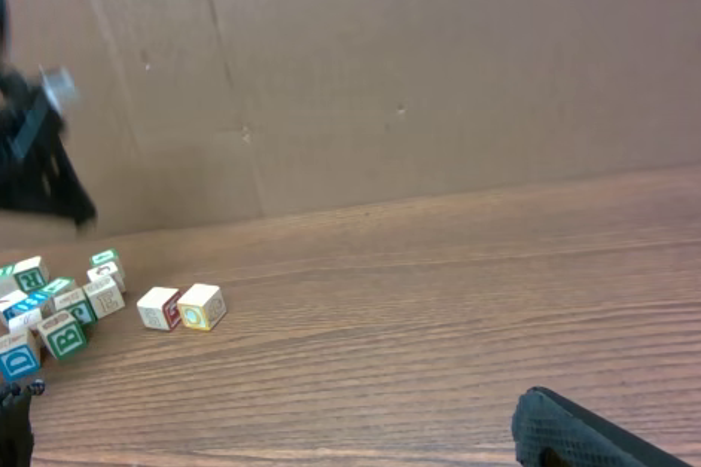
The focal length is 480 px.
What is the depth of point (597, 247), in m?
0.435
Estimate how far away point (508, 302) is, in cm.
39.2
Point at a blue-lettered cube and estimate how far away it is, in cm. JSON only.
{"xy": [15, 345], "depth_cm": 43.2}
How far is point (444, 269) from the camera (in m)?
0.453
